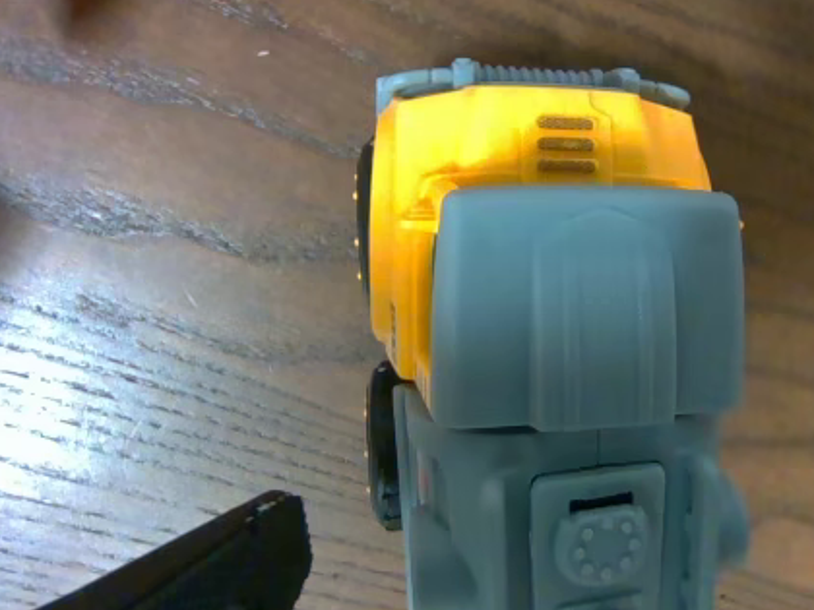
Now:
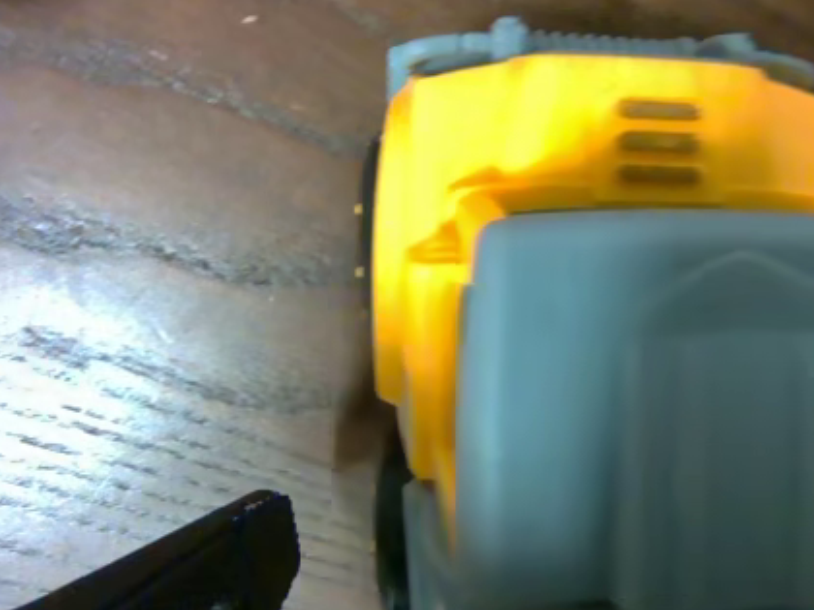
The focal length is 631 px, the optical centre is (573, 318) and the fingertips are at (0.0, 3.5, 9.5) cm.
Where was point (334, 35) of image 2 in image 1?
[329, 65]
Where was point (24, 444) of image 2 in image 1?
[77, 390]
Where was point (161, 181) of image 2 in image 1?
[192, 178]
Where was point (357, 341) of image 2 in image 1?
[348, 304]
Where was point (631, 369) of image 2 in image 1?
[536, 278]
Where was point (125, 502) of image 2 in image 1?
[157, 438]
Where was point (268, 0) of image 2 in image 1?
[277, 39]
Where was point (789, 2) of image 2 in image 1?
[684, 40]
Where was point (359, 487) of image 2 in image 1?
[349, 424]
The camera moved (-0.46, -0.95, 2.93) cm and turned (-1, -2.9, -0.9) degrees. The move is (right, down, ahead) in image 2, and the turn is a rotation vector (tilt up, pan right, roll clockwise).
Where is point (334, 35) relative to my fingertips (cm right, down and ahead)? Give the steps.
Match in image 1: (329, 65)
Lens distortion: small
With the camera's turn undone = (329, 65) rotated by (1, 2.9, 0.9) degrees = (367, 53)
Shift in x = 367 - 334 = 33 px
Pixels from centre = 367 - 573 = -206 px
Depth = (focal length * move right - pixels from centre * move ahead) / shift = (631 * (-0.46) - (-206) * 2.93) / 33 = (-290.26 - (-603.58)) / 33 = 313.32 / 33 = 9.5 cm
Right of the camera = (x - centre x) * depth / focal length = (334 - 573) * 9.5 / 631 = -3.6 cm
Down from the camera = (y - centre y) * depth / focal length = (35 - 318) * 9.5 / 631 = -4.3 cm
From the fingertips = (right, down, depth) - fingertips = (-3.6, -4.3, 9.5) - (0.0, 3.5, 9.5) = (-3.6, -7.8, 0.0) cm
Is that point where the fingertips would close? no
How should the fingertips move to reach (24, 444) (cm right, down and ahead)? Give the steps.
Match in image 1: (77, 390)
Lens distortion: small
With the camera's turn undone = (77, 390) rotated by (1, 2.9, 0.9) degrees = (127, 369)
Shift in x = 127 - 24 = 103 px
Pixels from centre = 127 - 573 = -446 px
Depth = (focal length * move right - pixels from centre * move ahead) / shift = (631 * (-0.46) - (-446) * 2.93) / 103 = (-290.26 - (-1306.78)) / 103 = 1016.52 / 103 = 9.9 cm
Right of the camera = (x - centre x) * depth / focal length = (24 - 573) * 9.9 / 631 = -8.6 cm
Down from the camera = (y - centre y) * depth / focal length = (444 - 318) * 9.9 / 631 = 2.0 cm
From the fingertips = (right, down, depth) - fingertips = (-8.6, 2.0, 9.9) - (0.0, 3.5, 9.5) = (-8.6, -1.5, 0.4) cm
Is that point where the fingertips would close? no
